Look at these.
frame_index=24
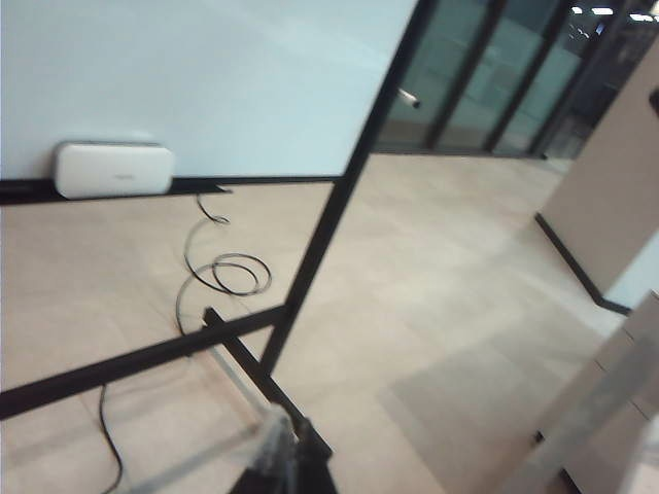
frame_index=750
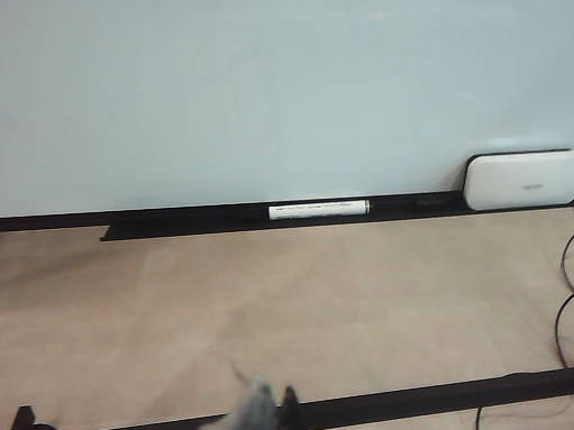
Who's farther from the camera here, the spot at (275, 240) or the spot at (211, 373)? The spot at (275, 240).
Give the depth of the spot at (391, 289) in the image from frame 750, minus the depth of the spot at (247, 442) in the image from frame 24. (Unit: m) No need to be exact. 0.3 m.
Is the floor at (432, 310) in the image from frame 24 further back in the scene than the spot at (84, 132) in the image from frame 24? Yes.
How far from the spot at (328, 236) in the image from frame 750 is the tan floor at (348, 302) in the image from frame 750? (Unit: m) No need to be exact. 0.3 m.
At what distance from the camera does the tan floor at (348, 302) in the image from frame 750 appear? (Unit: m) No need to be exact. 1.4 m.
